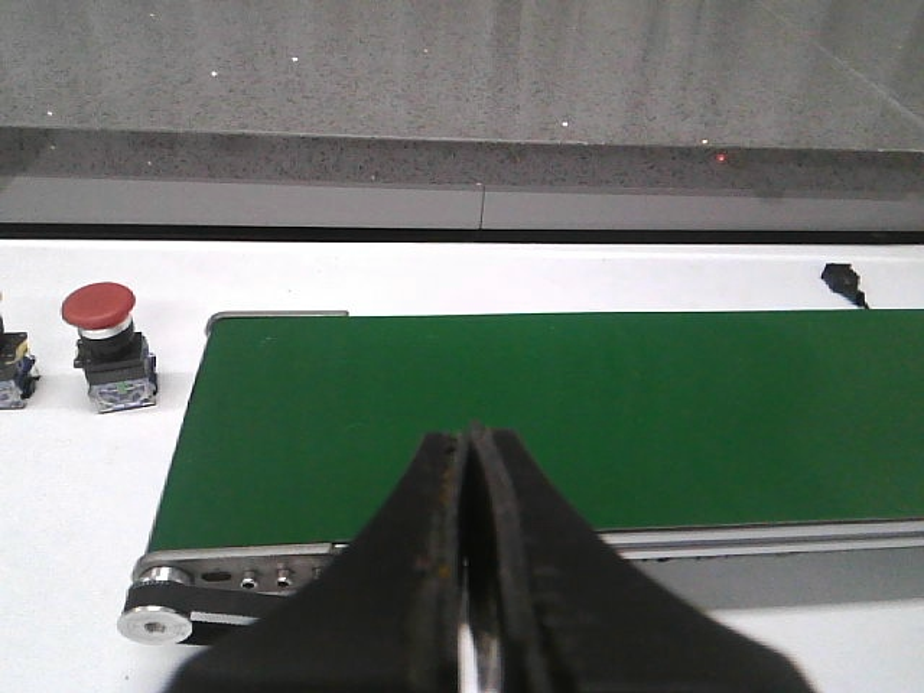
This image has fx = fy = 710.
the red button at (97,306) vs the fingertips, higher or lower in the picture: higher
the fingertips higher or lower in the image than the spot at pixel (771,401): lower
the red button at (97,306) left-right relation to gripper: left
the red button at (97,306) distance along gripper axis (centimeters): 28.7
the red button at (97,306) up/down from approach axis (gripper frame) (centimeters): down by 6.5
